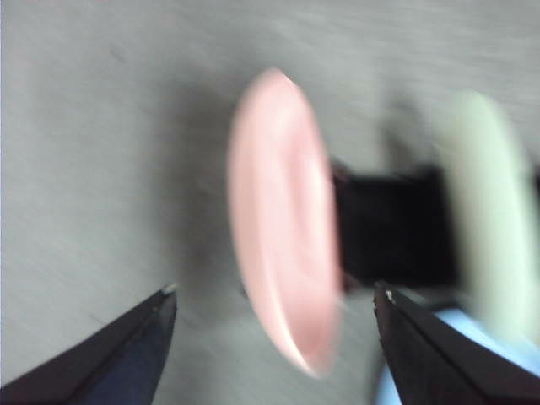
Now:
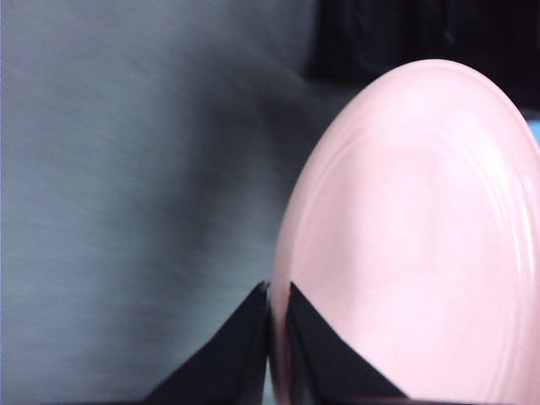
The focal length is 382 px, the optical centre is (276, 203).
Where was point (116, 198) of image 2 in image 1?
out of view
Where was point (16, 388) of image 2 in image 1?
out of view
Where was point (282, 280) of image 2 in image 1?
moved
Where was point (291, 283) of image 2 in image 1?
on the gripper
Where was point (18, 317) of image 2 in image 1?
out of view
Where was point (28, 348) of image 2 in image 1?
out of view
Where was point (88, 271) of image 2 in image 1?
out of view
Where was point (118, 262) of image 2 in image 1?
out of view
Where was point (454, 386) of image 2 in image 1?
out of view
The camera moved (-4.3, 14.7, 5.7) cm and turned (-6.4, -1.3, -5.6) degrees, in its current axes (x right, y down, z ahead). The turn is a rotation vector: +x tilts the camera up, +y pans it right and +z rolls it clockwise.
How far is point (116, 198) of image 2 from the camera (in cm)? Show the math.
Match in image 1: out of view, so can't triangulate
Depth by eye ~ 26.8 cm
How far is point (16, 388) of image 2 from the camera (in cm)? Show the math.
Match in image 1: out of view, so can't triangulate
Depth by eye ~ 24.3 cm
